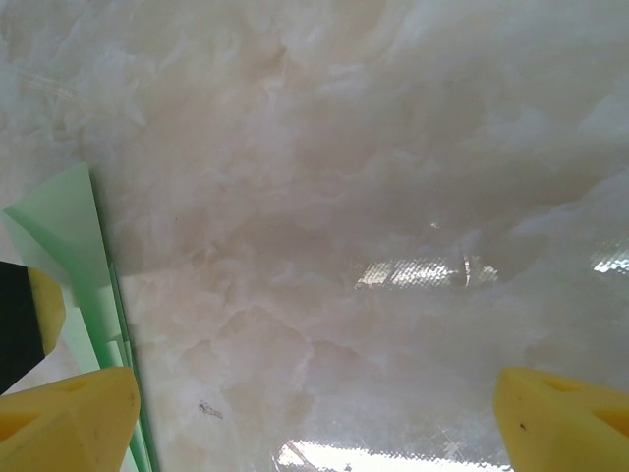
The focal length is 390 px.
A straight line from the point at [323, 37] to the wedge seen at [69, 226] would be 17.4 centimeters long.
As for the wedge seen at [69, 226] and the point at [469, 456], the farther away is the wedge seen at [69, 226].
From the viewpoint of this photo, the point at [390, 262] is 13.6 centimeters away.
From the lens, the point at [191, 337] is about 17.7 centimeters away.
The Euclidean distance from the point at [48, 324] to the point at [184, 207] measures 7.2 centimeters.
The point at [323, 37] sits 15.0 centimeters from the camera.
